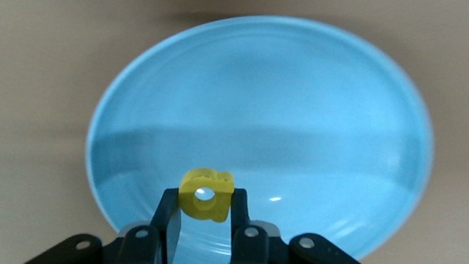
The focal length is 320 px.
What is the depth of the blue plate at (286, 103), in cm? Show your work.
True size ≈ 18.7 cm
Opposite edges: (96, 111), (431, 150)
Size in the image = sqrt((431 - 96)^2 + (150 - 111)^2) = 337 px
Depth = focal length * true size / size in the image = 320 * 18.7 / 337 = 17.8 cm
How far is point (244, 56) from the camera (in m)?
0.177
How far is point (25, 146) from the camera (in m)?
0.211
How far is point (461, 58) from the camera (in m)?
0.184
